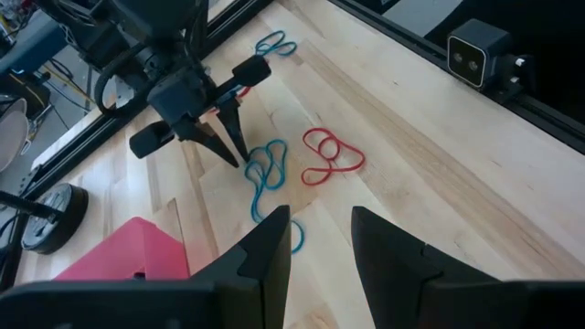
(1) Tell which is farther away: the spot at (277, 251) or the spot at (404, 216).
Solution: The spot at (404, 216)
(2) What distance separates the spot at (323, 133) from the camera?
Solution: 34.9cm
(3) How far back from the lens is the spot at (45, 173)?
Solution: 64.0cm
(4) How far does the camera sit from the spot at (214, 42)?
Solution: 57.8cm
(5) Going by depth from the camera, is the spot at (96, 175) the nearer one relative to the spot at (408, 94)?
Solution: No
